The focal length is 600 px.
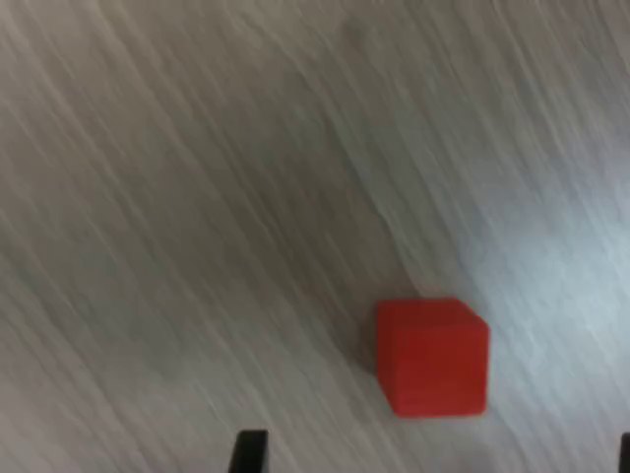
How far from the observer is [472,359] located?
159 mm

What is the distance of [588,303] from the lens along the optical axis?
7.43 inches

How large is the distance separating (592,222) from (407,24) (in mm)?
81

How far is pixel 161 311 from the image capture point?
17.6 cm

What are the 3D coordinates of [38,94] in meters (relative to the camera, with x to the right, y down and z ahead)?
(-0.072, -0.038, 0.160)

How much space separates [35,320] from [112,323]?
2.1 centimetres

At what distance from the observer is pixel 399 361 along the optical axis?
6.23 inches

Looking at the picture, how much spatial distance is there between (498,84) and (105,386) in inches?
5.65

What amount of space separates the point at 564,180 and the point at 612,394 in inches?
2.88

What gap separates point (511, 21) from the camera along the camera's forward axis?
0.552 feet

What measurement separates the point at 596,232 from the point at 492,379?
5.5cm

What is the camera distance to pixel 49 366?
176mm

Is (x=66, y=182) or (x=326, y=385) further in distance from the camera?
(x=326, y=385)

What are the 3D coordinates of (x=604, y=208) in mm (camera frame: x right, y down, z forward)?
(87, -9, 183)

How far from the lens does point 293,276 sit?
0.582 ft

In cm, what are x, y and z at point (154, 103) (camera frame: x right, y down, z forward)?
(-4.3, -3.6, 16.3)

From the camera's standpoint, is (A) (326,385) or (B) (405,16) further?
(A) (326,385)

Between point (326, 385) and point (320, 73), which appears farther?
point (326, 385)

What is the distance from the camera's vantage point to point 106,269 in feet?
0.564

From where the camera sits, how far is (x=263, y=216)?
0.173m

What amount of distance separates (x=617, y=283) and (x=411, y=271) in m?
0.065
